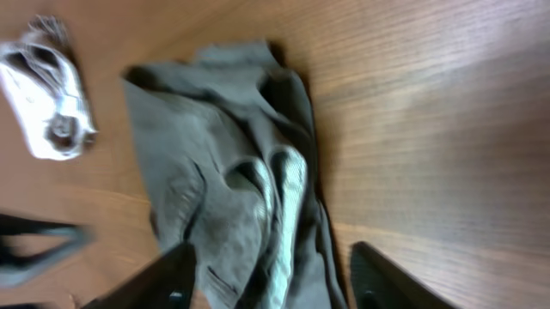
Input: Length of the straight line joining the spot at pixel (528, 286) and the spot at pixel (217, 21) (mm)? Roughly is fine.
Output: 318 mm
Input: How far from the camera would you say the spot at pixel (84, 163) is (mm)? Roughly is fine.
Output: 629 mm
Input: So which is further, the spot at pixel (211, 124) or the spot at pixel (398, 33)?
Output: the spot at pixel (211, 124)
Input: What's the distance to the spot at pixel (528, 286) from the camera position (mm)? Roughly is fine.
Output: 174 mm
Input: Measure the spot at pixel (407, 81) to the spot at pixel (84, 163), straight line. Use mm. Roughly is fine.
Output: 686 mm
Input: What's the z-distance of the spot at pixel (219, 138) from the camera (mm)? Roughly is fine.
Output: 213 mm
Input: please estimate depth for the spot at pixel (217, 21)
Use mm. Roughly is fine.
Output: 272 mm
Input: Judging from the image, how far is the spot at pixel (398, 33) from the spot at pixel (211, 124) (mm)? Roughly is fine.
Output: 148 mm
